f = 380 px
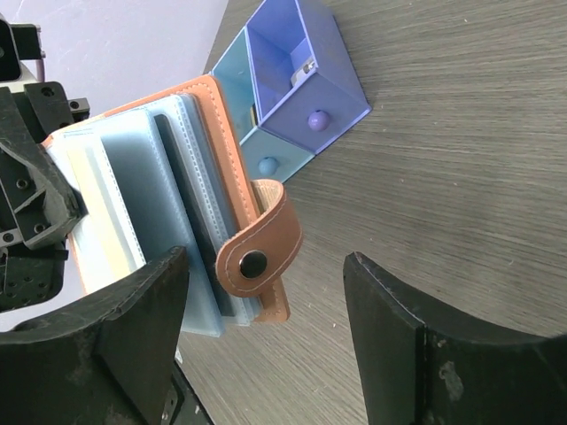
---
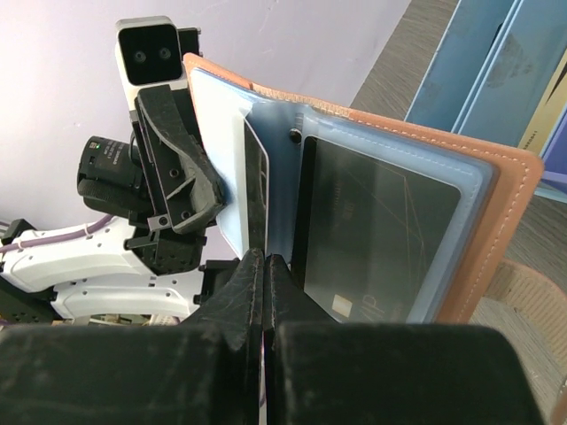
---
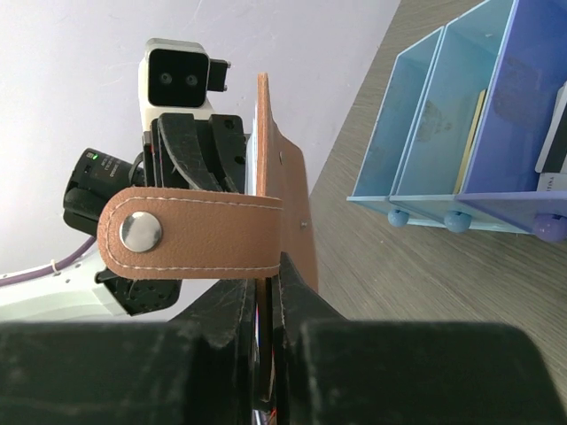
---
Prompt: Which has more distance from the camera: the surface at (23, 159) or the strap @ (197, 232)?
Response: surface at (23, 159)

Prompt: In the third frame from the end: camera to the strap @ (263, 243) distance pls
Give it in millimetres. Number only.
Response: 137

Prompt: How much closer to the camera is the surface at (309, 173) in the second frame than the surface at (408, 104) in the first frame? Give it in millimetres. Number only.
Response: 172

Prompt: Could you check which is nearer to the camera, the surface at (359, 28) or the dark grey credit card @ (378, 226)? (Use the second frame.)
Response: dark grey credit card @ (378, 226)

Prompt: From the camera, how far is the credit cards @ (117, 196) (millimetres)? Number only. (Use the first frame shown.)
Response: 149

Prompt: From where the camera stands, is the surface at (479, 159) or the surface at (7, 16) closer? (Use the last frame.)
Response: surface at (479, 159)

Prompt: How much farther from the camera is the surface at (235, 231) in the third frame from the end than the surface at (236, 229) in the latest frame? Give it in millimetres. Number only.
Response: 58

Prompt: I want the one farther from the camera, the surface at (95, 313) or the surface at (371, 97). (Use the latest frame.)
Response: surface at (371, 97)

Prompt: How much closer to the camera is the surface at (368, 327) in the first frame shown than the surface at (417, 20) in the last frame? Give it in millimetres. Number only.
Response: 438

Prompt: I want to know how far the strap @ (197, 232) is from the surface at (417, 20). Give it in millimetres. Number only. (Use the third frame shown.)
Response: 582

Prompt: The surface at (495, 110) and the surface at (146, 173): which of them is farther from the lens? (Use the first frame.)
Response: surface at (495, 110)

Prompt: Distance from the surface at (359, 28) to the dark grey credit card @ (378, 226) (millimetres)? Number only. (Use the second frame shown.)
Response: 587

